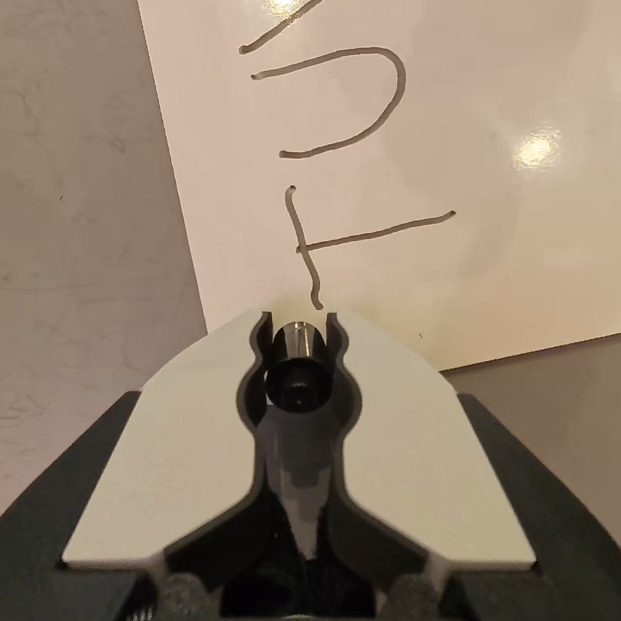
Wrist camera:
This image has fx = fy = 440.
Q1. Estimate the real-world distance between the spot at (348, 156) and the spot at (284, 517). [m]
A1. 0.123 metres

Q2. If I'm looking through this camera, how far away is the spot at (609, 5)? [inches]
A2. 6.3 inches

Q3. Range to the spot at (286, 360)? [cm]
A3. 11.3 centimetres

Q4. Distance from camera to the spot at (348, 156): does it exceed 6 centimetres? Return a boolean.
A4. True

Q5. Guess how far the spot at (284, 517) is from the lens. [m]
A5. 0.141 metres

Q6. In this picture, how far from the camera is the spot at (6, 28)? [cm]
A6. 15.7 centimetres

